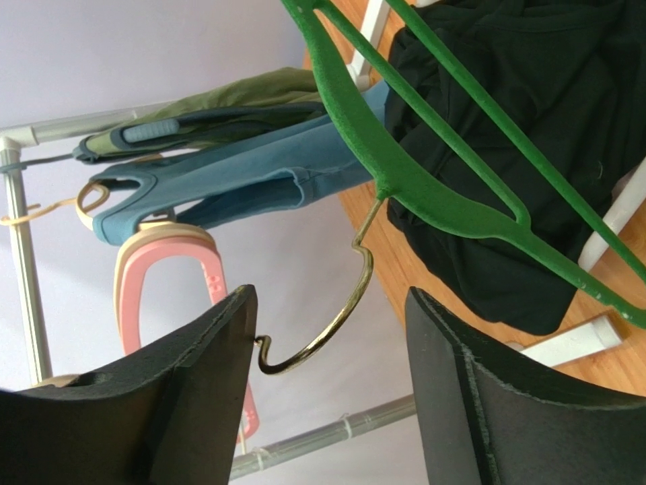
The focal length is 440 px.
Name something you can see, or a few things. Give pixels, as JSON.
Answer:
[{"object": "green hanger", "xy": [449, 207]}]

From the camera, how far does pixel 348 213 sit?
99.1 centimetres

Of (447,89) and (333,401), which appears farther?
(333,401)

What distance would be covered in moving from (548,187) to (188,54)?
856 mm

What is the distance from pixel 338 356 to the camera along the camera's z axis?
2.782ft

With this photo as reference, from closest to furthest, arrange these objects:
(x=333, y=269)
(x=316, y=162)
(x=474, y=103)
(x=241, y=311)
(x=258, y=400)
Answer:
(x=241, y=311)
(x=474, y=103)
(x=316, y=162)
(x=258, y=400)
(x=333, y=269)

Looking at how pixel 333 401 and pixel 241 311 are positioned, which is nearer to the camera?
pixel 241 311

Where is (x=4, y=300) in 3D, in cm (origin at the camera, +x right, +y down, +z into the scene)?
(-57.5, 10.5, 79.7)

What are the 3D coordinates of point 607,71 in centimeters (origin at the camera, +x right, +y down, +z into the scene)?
(19.0, -11.5, 28.5)

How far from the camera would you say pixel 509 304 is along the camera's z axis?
0.369 meters

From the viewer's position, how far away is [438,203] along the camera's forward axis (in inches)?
6.95

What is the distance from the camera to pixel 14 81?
2.809 feet

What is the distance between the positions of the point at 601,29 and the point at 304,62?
2.836 feet

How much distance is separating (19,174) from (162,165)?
0.175 metres

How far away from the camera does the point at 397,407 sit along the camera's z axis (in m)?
0.513

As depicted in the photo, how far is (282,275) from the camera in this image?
910mm

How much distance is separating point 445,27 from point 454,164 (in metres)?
0.117

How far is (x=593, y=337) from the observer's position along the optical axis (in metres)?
0.430
